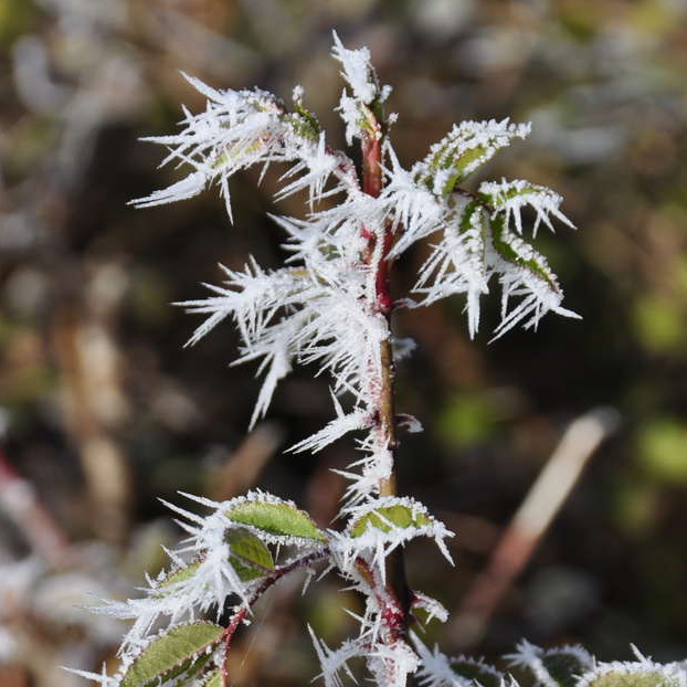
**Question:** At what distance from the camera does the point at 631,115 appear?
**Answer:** The camera is separated from the point at 631,115 by 46.3 centimetres.

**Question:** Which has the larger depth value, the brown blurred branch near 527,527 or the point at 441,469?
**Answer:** Comparing the point at 441,469 and the brown blurred branch near 527,527, the more distant object is the point at 441,469.

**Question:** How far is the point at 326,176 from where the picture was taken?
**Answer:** The camera sees the point at 326,176 at a depth of 18.8 centimetres.

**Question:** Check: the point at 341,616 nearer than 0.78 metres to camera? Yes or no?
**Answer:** yes

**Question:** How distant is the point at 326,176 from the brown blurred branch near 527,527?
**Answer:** The point at 326,176 lies at a distance from the brown blurred branch near 527,527 of about 18.2 centimetres.

